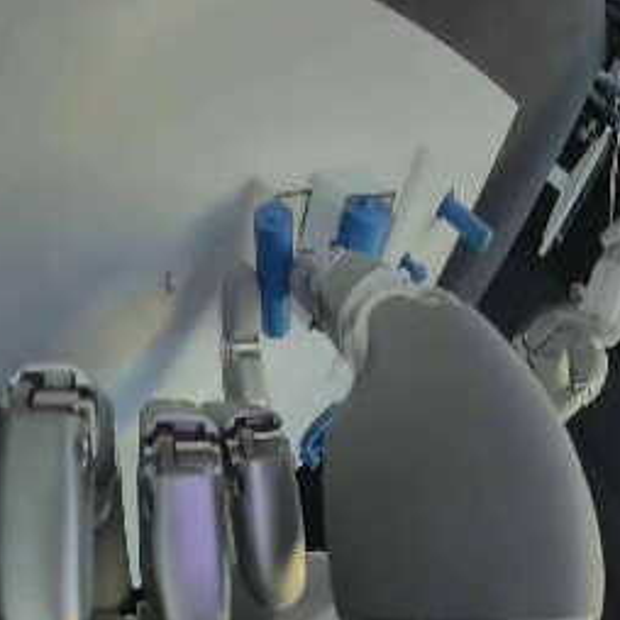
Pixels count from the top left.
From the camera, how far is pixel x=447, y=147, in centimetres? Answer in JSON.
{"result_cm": 22.2}

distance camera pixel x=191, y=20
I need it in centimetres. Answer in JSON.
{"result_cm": 8.2}

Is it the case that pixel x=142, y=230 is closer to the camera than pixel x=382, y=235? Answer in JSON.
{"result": true}

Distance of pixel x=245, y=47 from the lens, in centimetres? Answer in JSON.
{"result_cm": 9.8}

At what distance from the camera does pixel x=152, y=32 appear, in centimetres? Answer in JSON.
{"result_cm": 7.7}

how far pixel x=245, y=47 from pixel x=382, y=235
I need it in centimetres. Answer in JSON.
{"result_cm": 9.0}

